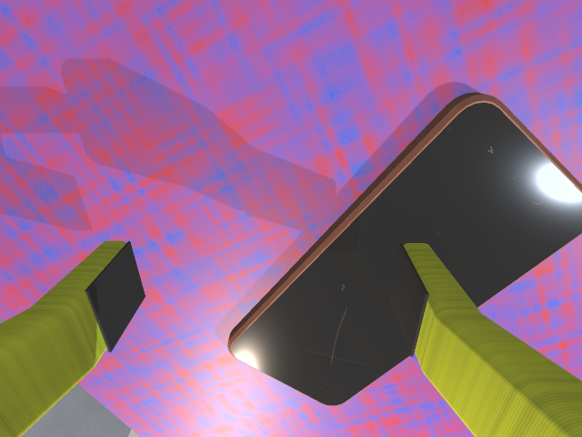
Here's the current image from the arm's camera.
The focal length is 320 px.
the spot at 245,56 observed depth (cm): 9.7
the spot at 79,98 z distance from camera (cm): 10.4
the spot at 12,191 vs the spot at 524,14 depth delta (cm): 3.0
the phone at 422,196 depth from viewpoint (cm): 10.7
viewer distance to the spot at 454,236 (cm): 11.3
